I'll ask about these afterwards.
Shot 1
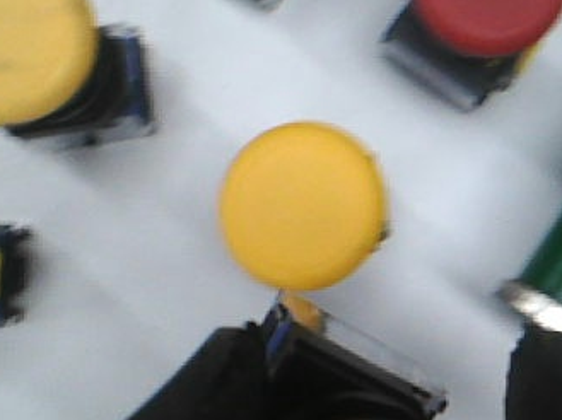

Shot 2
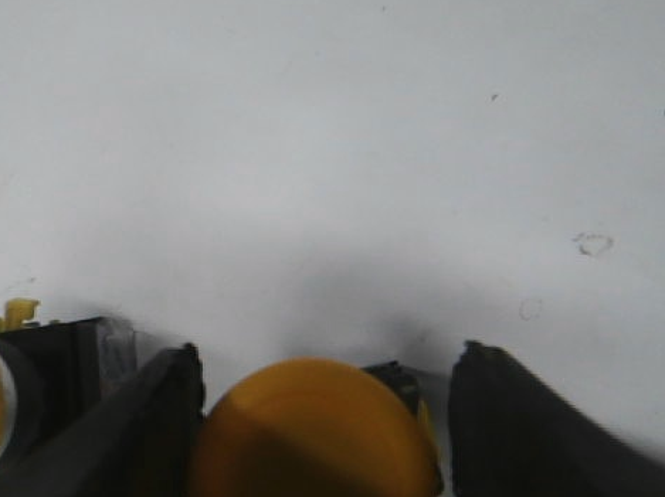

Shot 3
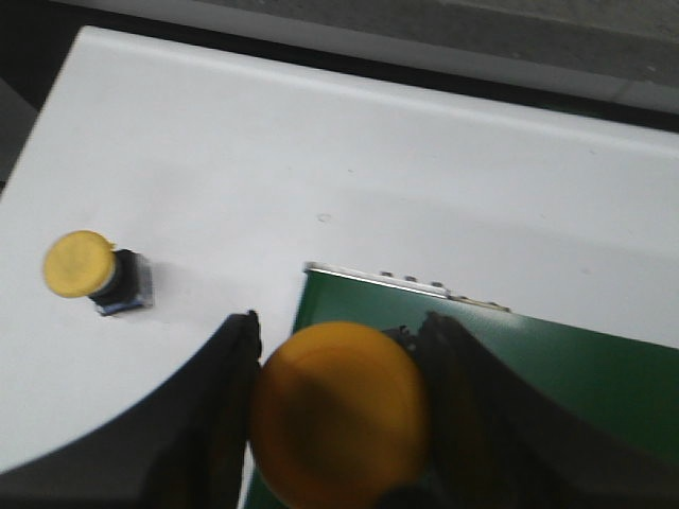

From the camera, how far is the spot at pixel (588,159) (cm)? 37.2 cm
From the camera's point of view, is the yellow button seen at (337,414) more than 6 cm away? Yep
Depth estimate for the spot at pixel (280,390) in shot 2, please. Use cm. 10.9 cm
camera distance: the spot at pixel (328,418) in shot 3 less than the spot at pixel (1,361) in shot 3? Yep
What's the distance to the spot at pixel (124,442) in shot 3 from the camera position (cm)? 6.9 cm
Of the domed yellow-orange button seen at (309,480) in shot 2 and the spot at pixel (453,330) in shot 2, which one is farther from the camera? The spot at pixel (453,330) in shot 2
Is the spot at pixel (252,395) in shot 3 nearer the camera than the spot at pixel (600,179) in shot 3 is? Yep
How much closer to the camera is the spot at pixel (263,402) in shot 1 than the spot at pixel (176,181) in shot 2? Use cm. 6.7 cm
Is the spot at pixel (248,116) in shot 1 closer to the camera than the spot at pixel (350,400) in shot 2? Nope
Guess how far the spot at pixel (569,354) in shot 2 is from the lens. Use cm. 17.8 cm
